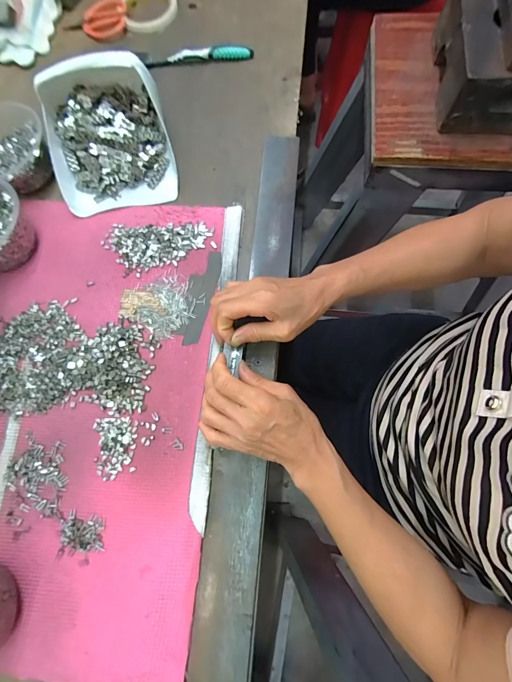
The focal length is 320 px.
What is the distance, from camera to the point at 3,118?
440mm

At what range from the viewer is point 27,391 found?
36.9cm

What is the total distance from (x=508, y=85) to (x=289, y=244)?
0.353m

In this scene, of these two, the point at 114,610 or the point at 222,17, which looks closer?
the point at 114,610

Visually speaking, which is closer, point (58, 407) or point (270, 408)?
point (270, 408)

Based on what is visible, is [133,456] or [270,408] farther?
[133,456]

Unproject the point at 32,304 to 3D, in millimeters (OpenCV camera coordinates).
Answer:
(-279, -46, 397)

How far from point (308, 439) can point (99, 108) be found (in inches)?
19.36

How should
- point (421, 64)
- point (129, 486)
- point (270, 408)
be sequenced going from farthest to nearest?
point (421, 64)
point (129, 486)
point (270, 408)

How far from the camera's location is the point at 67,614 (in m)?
0.311

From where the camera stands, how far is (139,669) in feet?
0.963

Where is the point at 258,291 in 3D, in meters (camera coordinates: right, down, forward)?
(0.002, -0.048, 0.312)

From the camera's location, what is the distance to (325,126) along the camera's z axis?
125.7 centimetres

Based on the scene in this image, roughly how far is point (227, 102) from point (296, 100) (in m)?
0.102

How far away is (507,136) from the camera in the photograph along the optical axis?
18.68 inches

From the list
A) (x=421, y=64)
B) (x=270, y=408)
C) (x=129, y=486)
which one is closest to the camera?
(x=270, y=408)

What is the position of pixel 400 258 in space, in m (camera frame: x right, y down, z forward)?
(0.155, -0.089, 0.345)

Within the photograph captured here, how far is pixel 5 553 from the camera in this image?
0.327 meters

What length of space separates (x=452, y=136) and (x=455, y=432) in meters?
0.454

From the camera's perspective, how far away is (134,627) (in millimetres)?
303

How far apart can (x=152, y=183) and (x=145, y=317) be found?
198mm

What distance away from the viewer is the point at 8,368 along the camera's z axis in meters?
0.375

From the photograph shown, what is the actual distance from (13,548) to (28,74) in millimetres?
679
